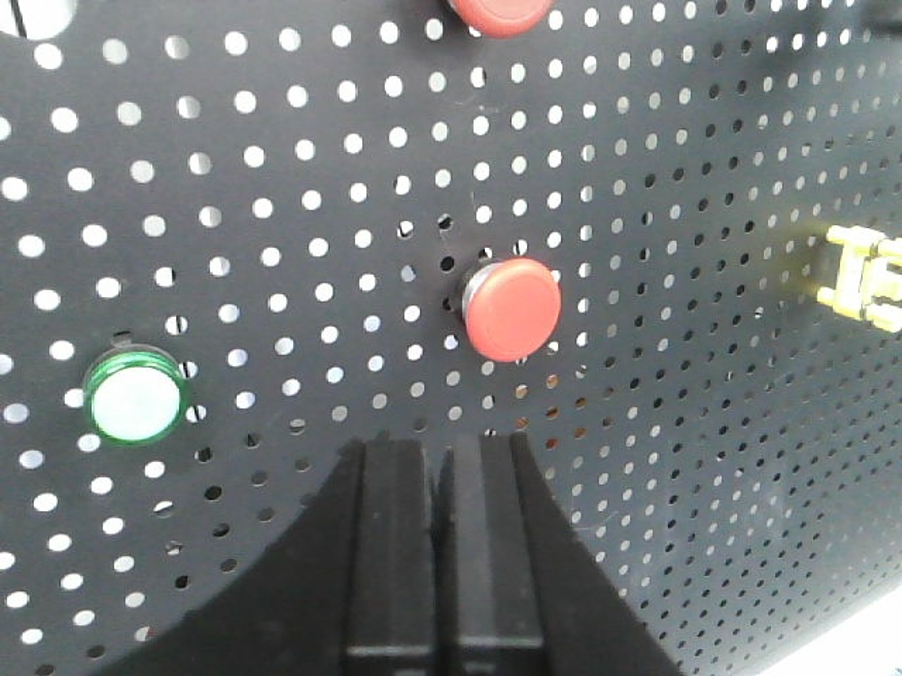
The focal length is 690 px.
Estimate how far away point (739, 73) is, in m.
0.289
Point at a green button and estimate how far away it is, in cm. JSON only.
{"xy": [134, 399], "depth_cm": 20.7}
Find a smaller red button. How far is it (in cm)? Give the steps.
Position in the image: (510, 309)
Edge pixels: (500, 260), (525, 357)
Size in the image = sqrt((525 - 500)^2 + (357 - 260)^2) = 100 px
True size: about 3.8 cm
Depth = focal length * true size / size in the image = 690 * 3.8 / 100 = 26.2 cm
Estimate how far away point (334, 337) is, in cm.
24.4
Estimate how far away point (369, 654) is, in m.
0.066
